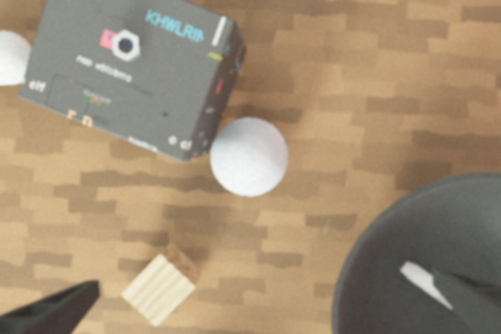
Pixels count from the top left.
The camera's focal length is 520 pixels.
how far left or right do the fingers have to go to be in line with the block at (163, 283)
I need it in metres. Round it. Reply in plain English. Compared with the fingertips, the block at (163, 283) sits off to the side by 0.05 metres to the left.
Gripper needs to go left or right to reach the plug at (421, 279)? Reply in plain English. The lateral correction needed for the plug at (421, 279) is to the right.
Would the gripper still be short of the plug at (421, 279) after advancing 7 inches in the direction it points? no
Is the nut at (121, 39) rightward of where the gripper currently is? no
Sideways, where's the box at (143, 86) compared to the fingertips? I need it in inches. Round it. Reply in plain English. The left/right gap between the gripper fingers and the box at (143, 86) measures 2 inches to the left.
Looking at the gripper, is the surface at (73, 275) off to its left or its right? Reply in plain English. To center on the surface at (73, 275), the arm must translate left.
